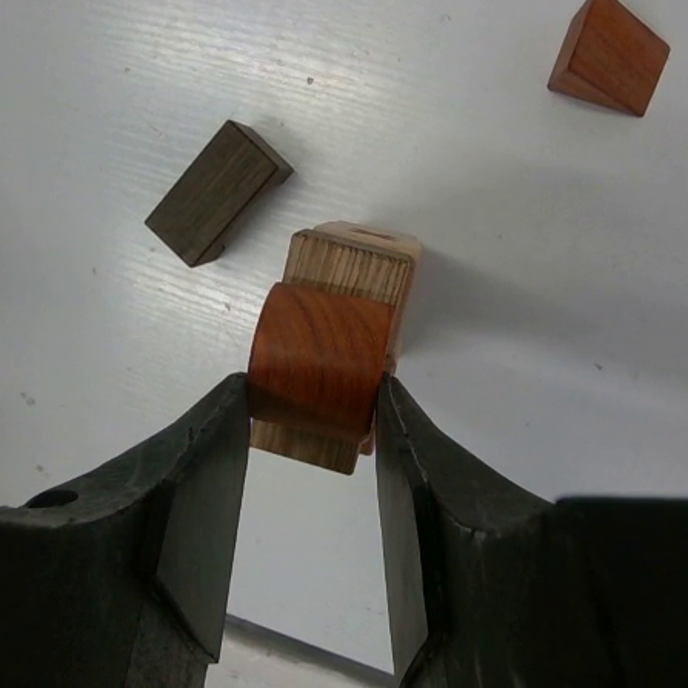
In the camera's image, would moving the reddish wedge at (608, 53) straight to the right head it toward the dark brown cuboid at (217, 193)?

no

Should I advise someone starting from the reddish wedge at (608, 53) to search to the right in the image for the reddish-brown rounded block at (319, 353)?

no

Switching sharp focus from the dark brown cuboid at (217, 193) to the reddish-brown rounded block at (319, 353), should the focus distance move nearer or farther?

nearer

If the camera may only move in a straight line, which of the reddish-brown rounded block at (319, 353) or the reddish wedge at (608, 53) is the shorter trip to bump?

the reddish-brown rounded block

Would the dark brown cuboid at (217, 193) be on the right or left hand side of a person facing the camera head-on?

right

